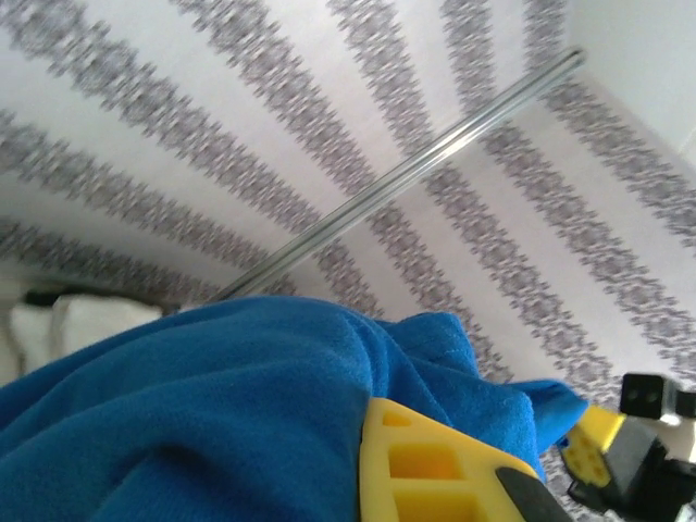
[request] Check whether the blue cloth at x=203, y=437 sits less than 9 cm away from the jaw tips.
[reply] yep
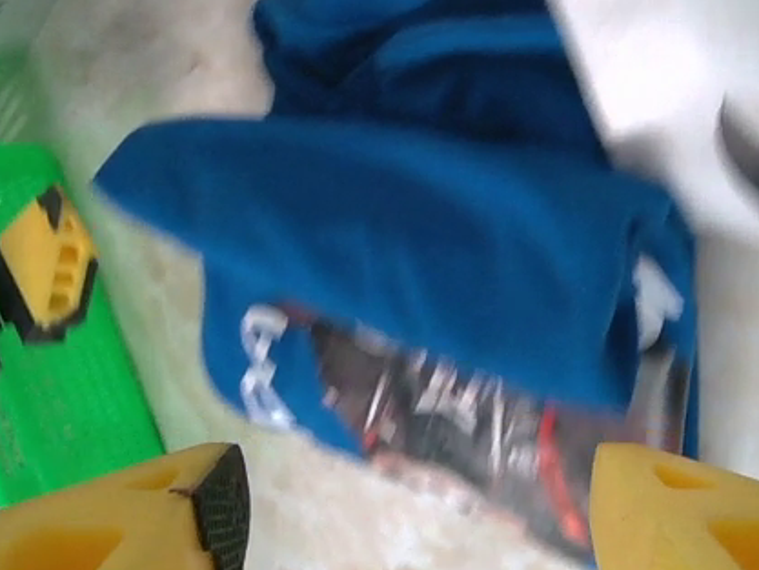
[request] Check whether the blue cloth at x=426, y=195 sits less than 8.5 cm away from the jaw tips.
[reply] nope
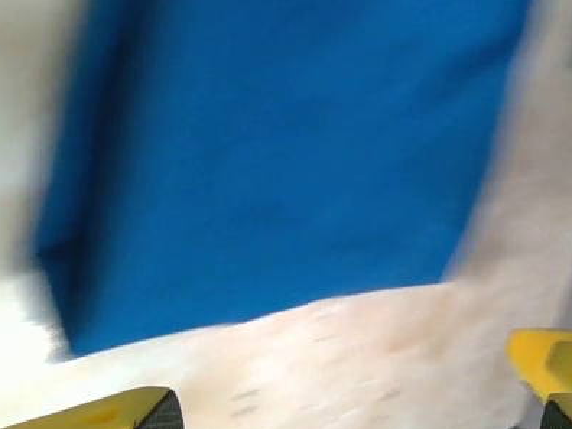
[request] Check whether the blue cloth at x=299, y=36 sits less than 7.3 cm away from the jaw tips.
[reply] nope
